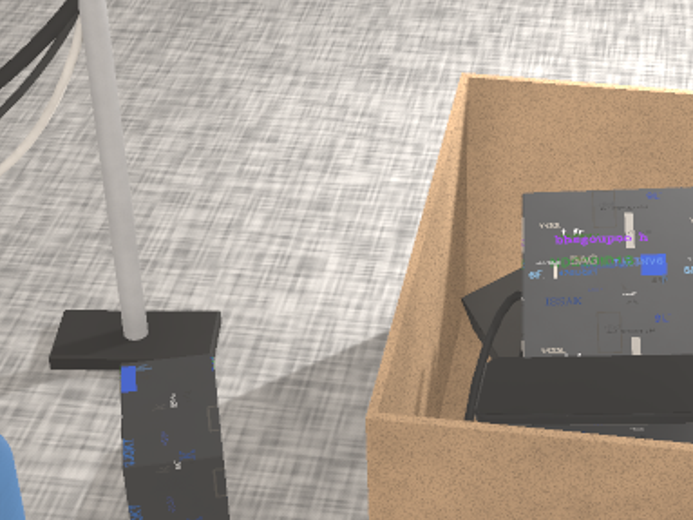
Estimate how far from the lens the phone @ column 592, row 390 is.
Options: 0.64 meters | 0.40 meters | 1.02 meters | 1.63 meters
1.02 meters
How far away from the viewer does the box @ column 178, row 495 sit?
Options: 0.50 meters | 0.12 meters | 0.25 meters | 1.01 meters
1.01 meters
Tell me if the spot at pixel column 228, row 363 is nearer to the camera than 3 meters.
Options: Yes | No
Yes
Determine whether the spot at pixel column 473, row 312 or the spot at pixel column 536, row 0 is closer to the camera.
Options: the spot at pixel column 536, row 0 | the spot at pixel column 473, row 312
the spot at pixel column 473, row 312
